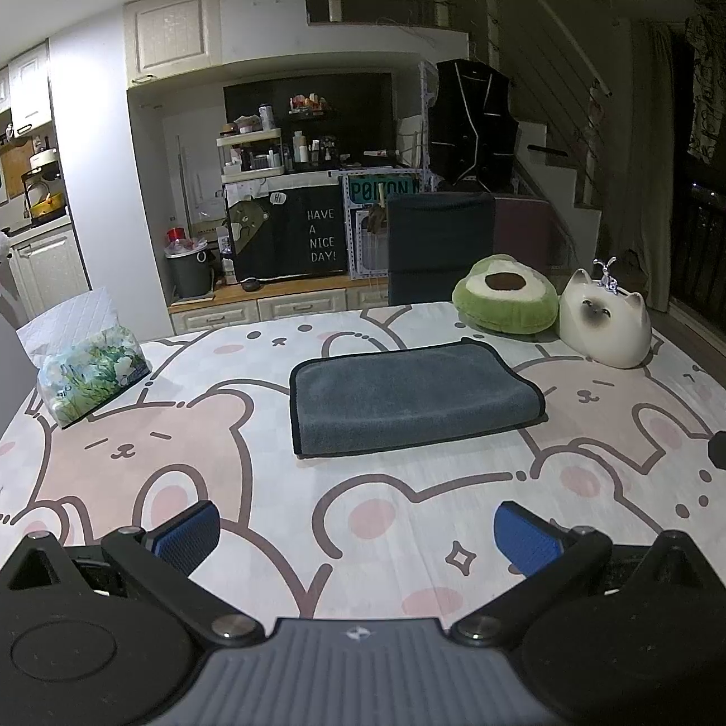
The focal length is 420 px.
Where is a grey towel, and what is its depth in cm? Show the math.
Position in the image: (414, 399)
Opposite edges: (290, 413), (528, 379)
Span in the image = √((528 - 290)² + (413 - 379)²) = 240 px
Real span ≈ 30.0 cm
Depth = focal length × real span / span in the image = 420 × 30.0 / 240 = 52.5 cm
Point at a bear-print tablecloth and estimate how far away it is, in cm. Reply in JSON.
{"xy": [146, 458], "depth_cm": 45.9}
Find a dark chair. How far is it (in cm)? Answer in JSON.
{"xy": [439, 245], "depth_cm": 128.4}
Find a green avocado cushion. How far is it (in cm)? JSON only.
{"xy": [506, 295], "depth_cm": 59.9}
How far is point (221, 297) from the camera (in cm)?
216.1
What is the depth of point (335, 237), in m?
2.102
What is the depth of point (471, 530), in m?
0.367
